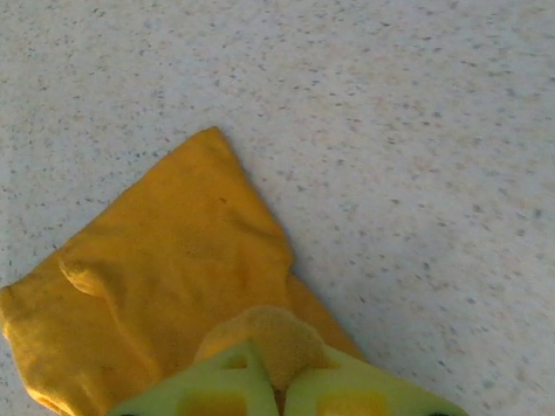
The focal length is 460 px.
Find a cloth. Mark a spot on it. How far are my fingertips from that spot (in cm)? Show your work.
Where the fingertips would meet: pixel (282, 365), depth ~ 9.3 cm
Cloth: pixel (116, 312), depth ~ 25.8 cm
Ahead = object depth - fingertip depth = 25.8 - 9.3 = 16.5 cm
Right of the fingertips ~ -9.1 cm
Down from the fingertips ~ 3.2 cm
Distance = sqrt(ahead**2 + right**2 + down**2) = sqrt(16.5**2 + (-9.1)**2 + 3.2**2) = 19.1 cm
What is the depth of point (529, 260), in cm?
21.5
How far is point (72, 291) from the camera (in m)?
0.27
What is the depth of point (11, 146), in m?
0.32
